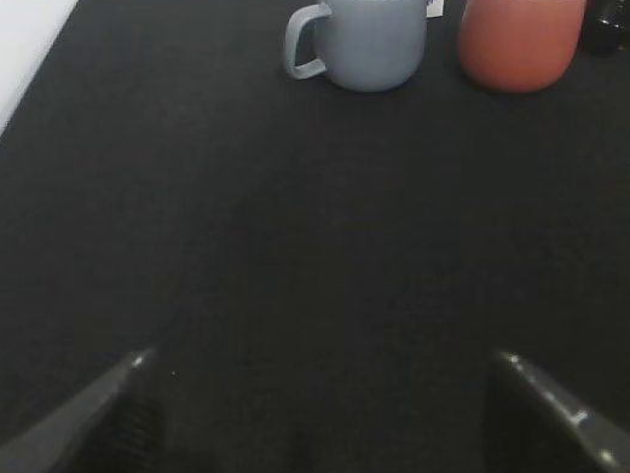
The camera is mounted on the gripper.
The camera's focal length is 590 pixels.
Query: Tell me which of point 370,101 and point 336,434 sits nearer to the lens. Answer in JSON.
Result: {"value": "point 336,434"}
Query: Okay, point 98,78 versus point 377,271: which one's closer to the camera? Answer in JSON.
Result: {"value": "point 377,271"}
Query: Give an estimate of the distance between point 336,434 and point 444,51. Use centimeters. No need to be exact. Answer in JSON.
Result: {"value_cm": 35}
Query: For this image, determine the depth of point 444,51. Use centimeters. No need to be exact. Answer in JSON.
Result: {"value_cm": 51}
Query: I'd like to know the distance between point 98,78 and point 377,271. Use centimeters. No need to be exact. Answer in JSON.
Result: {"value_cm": 30}
